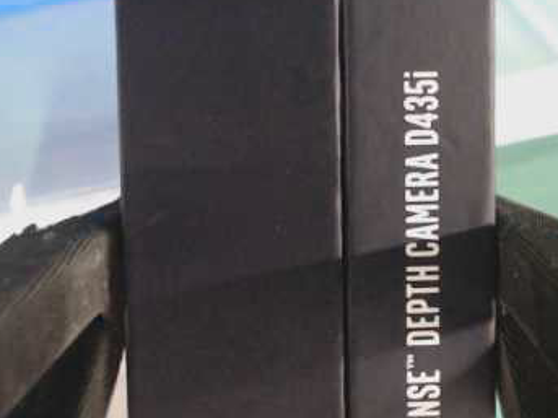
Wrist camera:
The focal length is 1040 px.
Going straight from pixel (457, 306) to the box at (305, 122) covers 3 centimeters.
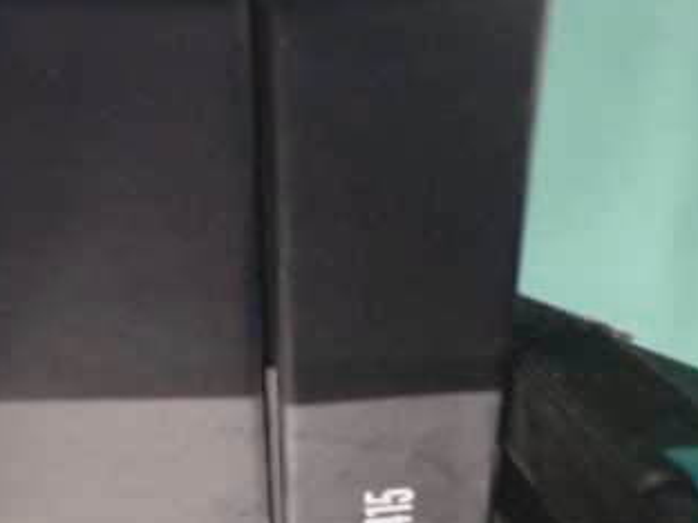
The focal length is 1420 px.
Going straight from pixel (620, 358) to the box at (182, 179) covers 4 centimeters.
